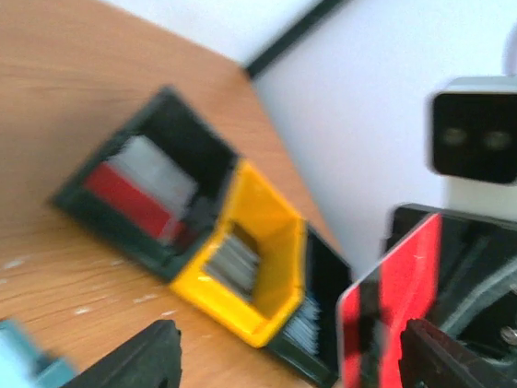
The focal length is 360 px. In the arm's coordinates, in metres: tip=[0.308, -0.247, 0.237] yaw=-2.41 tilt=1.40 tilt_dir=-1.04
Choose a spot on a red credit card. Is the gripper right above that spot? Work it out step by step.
Red credit card: pixel (395, 292)
Going straight down, the gripper lands at: (288, 342)
Error right in the picture ≈ 0.014 m
Error up in the picture ≈ 0.011 m
Picture right, in the arm's axes = (cos(yaw), sin(yaw)) = (cos(-2.41), sin(-2.41)) = (-0.744, -0.668)
Picture up, in the arm's axes = (-sin(yaw), cos(yaw)) = (0.668, -0.744)
Move = error right × picture right + error up × picture up = 0.014 × (-0.744, -0.668) + 0.011 × (0.668, -0.744) = (-0.003, -0.018) m
Goal = tip + move = (0.308, -0.247) + (-0.003, -0.018) = (0.305, -0.265) m
Distance to move = √((-0.003)² + (-0.018)²) = 0.018 m
Lined up (within 0.02 m)? 0.018 < 0.02, so yes
